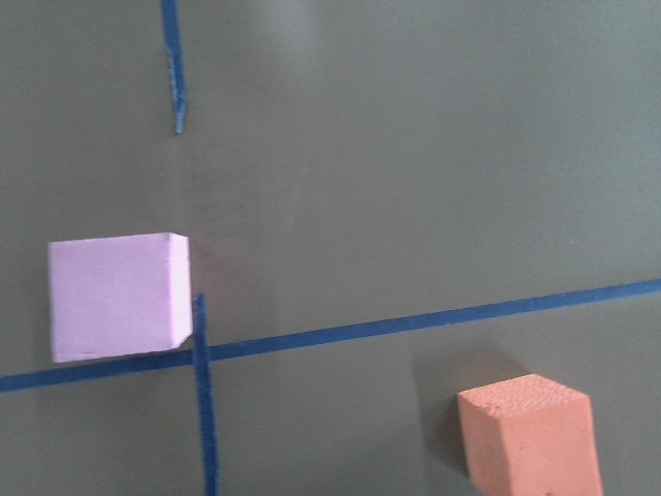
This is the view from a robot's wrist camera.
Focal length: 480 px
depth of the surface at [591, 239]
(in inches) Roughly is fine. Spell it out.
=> fourteen inches
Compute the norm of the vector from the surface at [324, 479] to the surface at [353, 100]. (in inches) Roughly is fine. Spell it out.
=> ten inches
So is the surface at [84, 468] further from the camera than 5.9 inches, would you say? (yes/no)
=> yes
